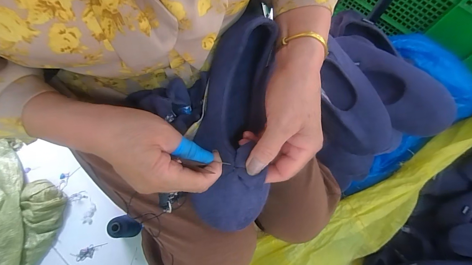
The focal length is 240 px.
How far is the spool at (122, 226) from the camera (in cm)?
65.6
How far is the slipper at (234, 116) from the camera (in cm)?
27.1
